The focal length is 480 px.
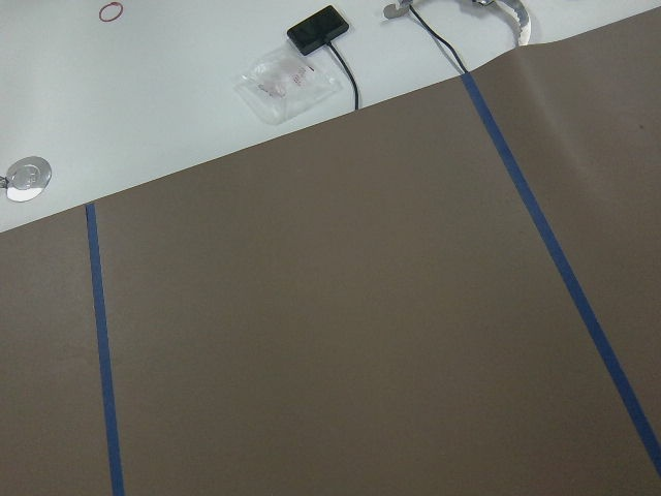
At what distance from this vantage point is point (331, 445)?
0.38 meters

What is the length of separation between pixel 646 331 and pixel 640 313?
0.01 m

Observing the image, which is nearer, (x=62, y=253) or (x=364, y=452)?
(x=364, y=452)

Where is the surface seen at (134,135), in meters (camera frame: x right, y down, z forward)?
(-0.265, -0.155, 0.650)

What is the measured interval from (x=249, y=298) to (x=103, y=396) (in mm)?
154

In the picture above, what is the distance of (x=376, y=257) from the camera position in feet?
1.40

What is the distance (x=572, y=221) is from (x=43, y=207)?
0.63 metres

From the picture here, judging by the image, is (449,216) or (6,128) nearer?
(449,216)

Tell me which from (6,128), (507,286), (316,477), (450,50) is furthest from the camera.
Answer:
(6,128)

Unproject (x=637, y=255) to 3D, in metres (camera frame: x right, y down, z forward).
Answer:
(0.252, 0.005, 0.392)

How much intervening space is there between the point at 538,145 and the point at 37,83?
70.4cm

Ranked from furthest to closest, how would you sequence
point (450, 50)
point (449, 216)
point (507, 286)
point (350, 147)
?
1. point (450, 50)
2. point (350, 147)
3. point (449, 216)
4. point (507, 286)

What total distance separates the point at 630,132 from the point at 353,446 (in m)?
0.37

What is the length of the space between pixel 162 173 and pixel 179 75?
0.15m

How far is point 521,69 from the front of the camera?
468mm

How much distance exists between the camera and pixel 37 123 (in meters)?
0.69

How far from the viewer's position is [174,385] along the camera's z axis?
417 millimetres

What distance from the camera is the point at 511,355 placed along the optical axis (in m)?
0.38

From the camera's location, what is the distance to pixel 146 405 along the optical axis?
41.4 centimetres

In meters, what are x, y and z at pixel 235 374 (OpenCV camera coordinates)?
(-0.081, 0.107, 0.411)

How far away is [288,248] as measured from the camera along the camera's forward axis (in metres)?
0.44

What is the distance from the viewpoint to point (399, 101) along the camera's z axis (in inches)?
18.86
